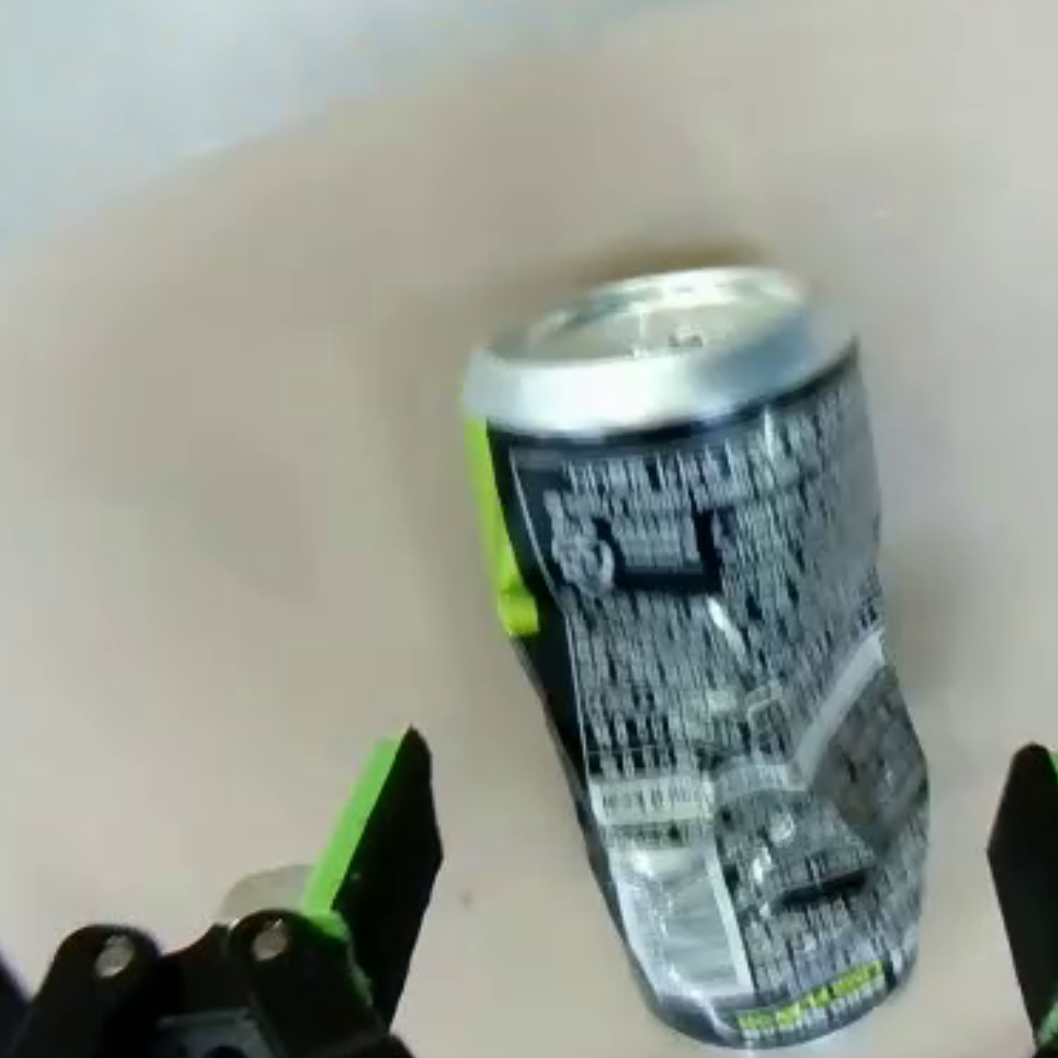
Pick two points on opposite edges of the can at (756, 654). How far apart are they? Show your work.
True span ≈ 4.8 cm
Edges: (541, 689), (884, 634)
Span in the image = √((884 - 541)² + (689 - 634)²) = 347 px
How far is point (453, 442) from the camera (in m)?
0.17
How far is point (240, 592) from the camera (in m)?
0.18
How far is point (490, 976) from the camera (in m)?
0.21
